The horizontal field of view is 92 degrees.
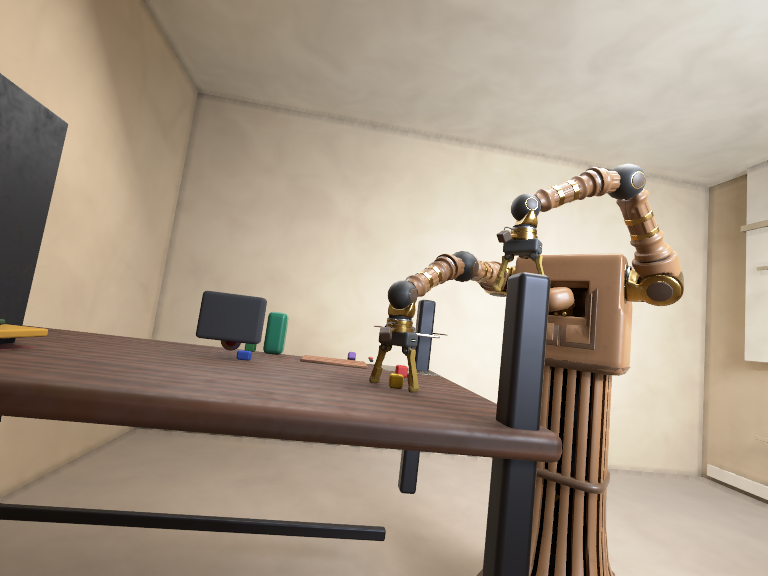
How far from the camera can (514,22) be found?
6.429ft

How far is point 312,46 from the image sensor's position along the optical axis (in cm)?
230.9

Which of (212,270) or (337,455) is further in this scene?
(212,270)

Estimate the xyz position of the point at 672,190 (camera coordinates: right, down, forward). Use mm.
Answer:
(2663, -900, 3429)

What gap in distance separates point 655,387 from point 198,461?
3.61 metres

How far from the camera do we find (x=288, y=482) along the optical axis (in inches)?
82.70

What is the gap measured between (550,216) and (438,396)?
2883 mm

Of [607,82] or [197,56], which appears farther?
[197,56]

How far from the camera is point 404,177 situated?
3109 millimetres

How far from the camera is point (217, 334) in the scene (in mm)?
1075

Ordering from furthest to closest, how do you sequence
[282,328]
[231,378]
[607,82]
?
[607,82] → [282,328] → [231,378]

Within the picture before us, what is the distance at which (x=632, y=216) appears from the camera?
101.0 centimetres

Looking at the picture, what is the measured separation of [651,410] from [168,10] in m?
4.57

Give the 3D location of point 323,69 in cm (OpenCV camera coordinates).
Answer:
(-40.8, -147.4, 250.7)

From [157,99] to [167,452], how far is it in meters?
2.25

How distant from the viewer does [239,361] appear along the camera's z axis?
1.02 m

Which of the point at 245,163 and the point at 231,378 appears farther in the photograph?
the point at 245,163

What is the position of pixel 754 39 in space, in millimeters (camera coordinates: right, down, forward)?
(1881, -1262, 1886)

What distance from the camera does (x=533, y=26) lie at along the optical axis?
6.462ft

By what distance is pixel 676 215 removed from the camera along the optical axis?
11.185 ft

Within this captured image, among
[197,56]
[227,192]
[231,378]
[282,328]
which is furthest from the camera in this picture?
[227,192]

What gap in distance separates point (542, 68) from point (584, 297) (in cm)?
176.2

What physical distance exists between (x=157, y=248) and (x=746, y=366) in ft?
15.14
